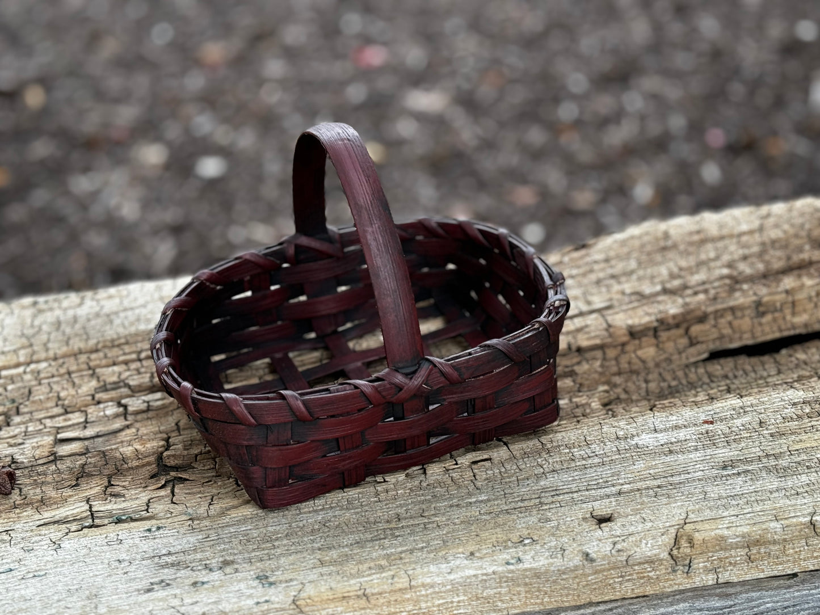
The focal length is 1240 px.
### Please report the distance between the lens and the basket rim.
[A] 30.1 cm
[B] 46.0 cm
B

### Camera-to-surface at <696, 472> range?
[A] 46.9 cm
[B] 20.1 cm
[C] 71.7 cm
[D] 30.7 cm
A

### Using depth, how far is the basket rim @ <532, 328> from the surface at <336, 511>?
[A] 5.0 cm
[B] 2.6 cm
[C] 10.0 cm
C

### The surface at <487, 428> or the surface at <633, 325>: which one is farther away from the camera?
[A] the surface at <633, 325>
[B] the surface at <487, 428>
A

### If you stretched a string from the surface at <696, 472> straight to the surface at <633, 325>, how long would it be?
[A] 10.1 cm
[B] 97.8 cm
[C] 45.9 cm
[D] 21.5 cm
A

